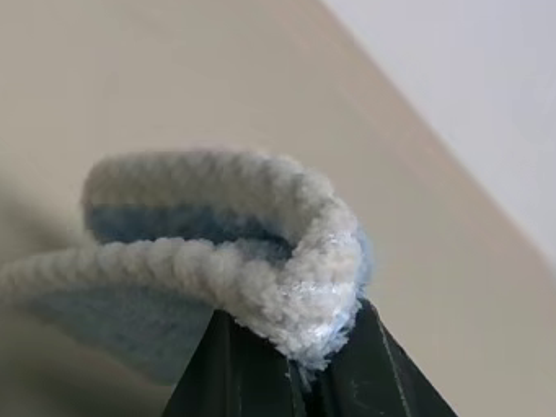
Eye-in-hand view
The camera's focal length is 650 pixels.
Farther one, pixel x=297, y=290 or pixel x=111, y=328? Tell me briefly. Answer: Farther: pixel x=111, y=328
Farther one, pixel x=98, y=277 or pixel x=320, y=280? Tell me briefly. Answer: Farther: pixel x=98, y=277
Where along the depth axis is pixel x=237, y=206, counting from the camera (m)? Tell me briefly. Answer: That's 0.082 meters.
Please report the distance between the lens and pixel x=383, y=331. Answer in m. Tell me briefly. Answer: Maybe 0.073 meters.
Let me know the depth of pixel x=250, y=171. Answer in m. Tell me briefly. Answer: Pixel x=250, y=171 sits about 0.081 meters away.
